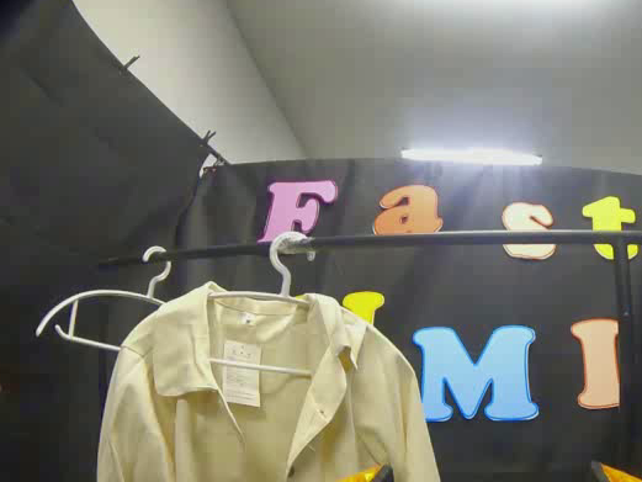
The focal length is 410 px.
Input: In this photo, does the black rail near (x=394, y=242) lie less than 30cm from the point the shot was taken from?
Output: no
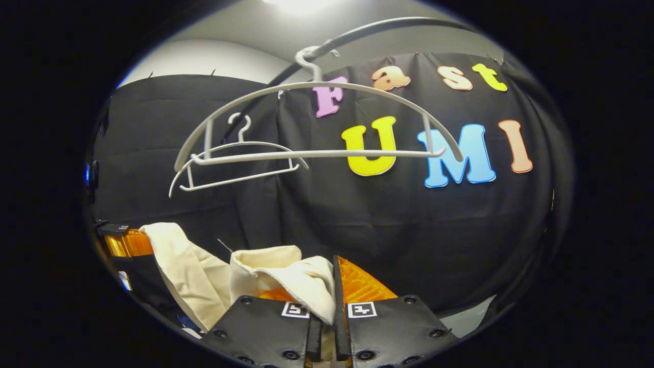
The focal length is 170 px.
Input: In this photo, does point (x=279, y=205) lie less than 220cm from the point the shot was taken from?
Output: yes
